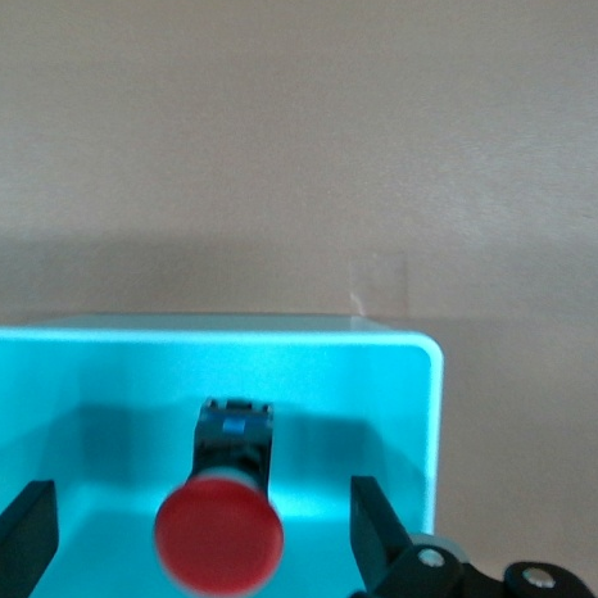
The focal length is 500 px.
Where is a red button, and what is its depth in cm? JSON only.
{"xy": [217, 530], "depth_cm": 14.0}
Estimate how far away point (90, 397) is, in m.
0.219
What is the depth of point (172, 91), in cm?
20.0
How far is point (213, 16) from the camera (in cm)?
19.5
